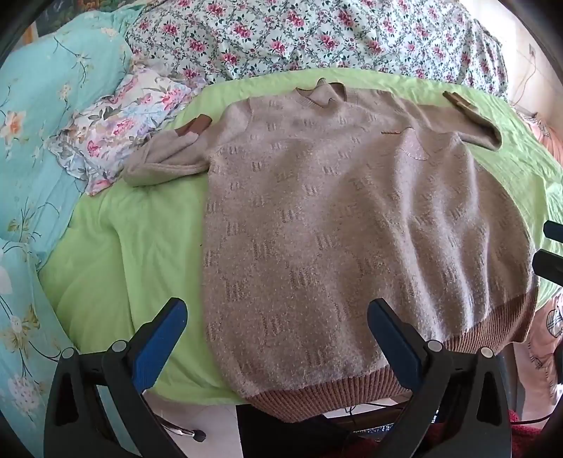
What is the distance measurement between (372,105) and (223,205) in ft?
1.306

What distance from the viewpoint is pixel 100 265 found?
0.853ft

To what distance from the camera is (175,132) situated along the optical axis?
0.406 m

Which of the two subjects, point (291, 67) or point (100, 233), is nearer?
point (100, 233)

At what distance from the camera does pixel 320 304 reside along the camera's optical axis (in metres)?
0.185

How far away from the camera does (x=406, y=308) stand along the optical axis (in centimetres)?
15.9

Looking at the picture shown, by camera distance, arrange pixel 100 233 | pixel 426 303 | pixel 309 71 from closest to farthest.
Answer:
pixel 426 303
pixel 100 233
pixel 309 71

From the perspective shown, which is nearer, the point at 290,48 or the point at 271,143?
the point at 271,143

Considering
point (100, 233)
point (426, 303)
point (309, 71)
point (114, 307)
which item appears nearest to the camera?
point (426, 303)

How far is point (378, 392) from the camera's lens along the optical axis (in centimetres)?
15.6

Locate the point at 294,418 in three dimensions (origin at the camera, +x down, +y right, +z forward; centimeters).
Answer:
(20.3, 1.8, 17.9)

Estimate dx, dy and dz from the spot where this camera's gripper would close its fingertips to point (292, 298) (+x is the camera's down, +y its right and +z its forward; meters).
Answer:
(0.022, 0.013, 0.063)

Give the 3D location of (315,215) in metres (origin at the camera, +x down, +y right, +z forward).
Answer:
(-0.023, 0.041, 0.240)

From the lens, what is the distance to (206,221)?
0.875 ft

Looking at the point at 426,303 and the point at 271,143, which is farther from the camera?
the point at 271,143

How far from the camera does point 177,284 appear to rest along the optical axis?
0.235 metres

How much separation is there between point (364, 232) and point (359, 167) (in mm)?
117

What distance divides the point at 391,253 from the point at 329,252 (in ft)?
0.204

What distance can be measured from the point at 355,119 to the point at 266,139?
17.9 cm

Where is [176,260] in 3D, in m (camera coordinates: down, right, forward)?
(0.031, -0.128, 0.253)

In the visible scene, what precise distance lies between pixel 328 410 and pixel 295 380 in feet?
0.232

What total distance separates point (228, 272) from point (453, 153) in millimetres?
414

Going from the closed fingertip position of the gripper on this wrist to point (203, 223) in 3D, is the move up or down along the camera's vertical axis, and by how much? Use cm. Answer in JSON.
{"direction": "up", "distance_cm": 5.1}

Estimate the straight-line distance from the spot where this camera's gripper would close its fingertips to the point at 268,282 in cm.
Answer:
7.7

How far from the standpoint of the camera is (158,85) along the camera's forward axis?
0.435 meters

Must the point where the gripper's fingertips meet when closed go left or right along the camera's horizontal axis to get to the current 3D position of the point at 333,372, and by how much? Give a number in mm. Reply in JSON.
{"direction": "right", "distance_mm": 48}

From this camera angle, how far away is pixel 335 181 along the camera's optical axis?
26.5cm
